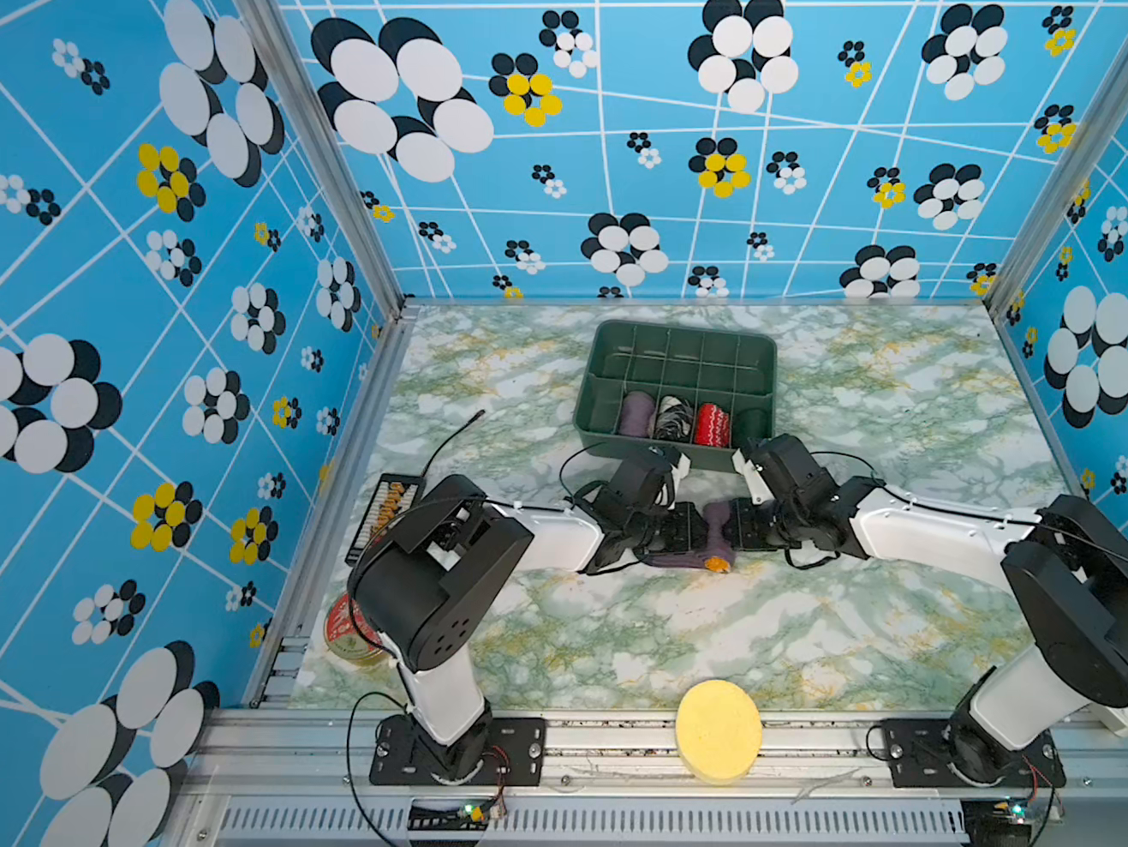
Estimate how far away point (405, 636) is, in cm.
46.6
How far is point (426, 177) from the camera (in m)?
1.055
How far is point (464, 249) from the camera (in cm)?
117.2
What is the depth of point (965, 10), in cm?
85.6
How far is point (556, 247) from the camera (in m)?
1.172
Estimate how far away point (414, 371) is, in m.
1.126
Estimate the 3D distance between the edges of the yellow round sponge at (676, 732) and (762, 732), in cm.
10.1
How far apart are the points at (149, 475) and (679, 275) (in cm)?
85.2
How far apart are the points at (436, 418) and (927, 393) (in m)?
0.841
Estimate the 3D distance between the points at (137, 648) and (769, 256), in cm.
105.4
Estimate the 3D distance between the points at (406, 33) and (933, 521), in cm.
90.1
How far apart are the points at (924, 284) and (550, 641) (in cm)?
93.2
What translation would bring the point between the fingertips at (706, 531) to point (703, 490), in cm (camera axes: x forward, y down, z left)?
5.8, -4.8, -0.1
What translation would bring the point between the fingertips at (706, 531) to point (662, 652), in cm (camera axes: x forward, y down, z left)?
-8.9, 13.4, 6.5
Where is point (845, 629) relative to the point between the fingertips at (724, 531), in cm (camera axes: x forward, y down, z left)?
-5.9, 11.5, -15.6
